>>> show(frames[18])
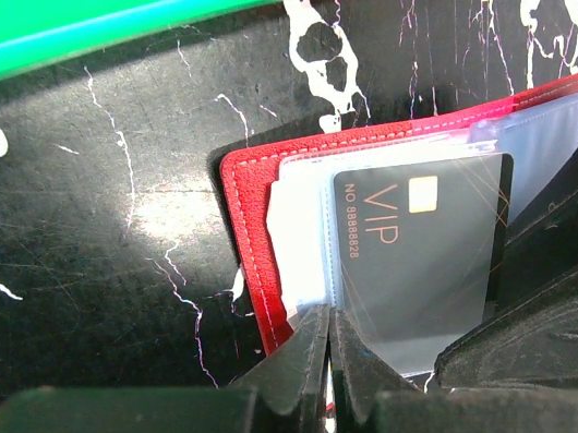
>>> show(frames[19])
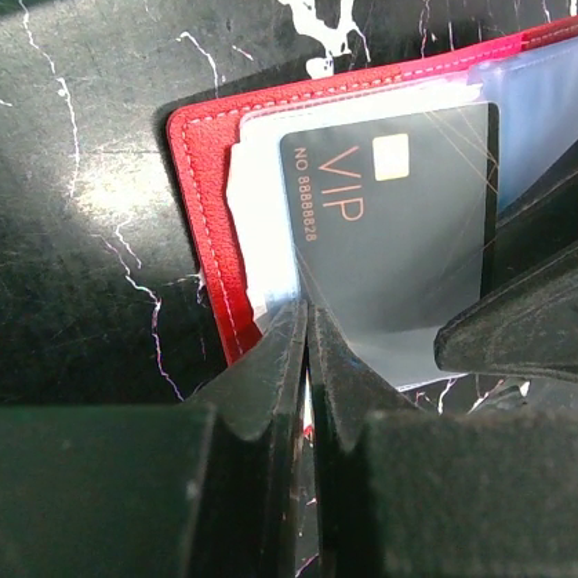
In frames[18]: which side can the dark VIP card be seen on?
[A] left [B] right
[B] right
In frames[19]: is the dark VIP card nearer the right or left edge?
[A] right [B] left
[A] right
